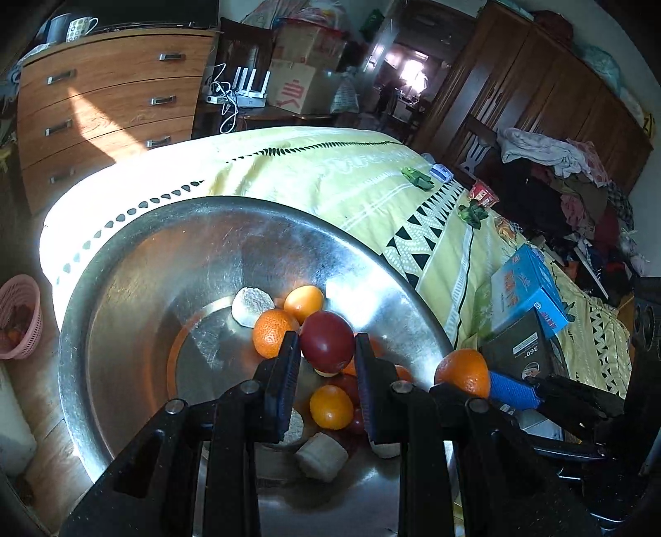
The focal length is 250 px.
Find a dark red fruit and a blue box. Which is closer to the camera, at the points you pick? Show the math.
Dark red fruit: at (326, 336), depth ≈ 10.8 cm
Blue box: at (521, 286), depth ≈ 29.7 cm
Depths: 10.8 < 29.7
Answer: dark red fruit
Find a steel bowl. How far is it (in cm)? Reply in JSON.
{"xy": [150, 331], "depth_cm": 13.7}
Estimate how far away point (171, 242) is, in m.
0.157
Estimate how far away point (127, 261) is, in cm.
11.9
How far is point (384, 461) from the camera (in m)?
0.156
